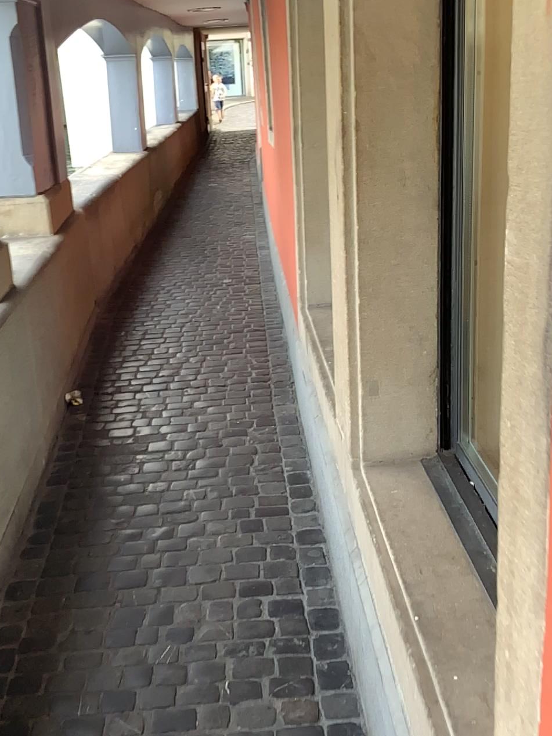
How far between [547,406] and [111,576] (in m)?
2.23

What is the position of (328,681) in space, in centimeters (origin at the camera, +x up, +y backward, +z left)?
(-77, -229, -13)

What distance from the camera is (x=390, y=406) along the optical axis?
2.21m

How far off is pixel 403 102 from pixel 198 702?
4.82 ft

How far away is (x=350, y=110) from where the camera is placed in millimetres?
2004

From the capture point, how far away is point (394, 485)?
2.14 meters

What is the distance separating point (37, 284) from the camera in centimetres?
405

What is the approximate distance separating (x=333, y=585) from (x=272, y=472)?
3.27 ft

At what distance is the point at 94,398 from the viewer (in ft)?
14.1

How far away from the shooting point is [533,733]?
34.5 inches

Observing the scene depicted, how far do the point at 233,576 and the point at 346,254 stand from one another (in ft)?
3.71

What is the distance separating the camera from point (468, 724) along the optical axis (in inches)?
55.1

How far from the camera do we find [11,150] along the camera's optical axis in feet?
14.9

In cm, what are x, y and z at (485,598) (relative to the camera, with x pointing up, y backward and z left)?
(-41, -167, -37)

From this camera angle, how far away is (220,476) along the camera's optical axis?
3423mm

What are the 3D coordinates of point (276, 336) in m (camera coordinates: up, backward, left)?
(0.16, -4.95, 0.00)
